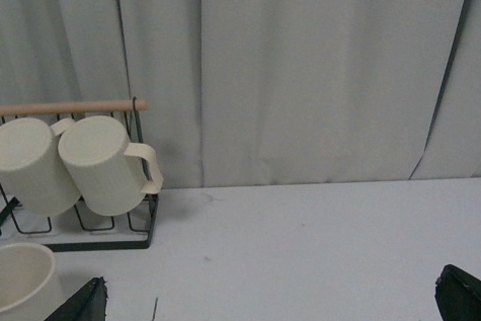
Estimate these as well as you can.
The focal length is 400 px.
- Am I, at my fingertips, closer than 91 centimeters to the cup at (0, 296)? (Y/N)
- Y
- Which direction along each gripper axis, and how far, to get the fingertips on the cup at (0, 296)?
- left: 23.3 centimeters, down: 22.7 centimeters, forward: 22.0 centimeters
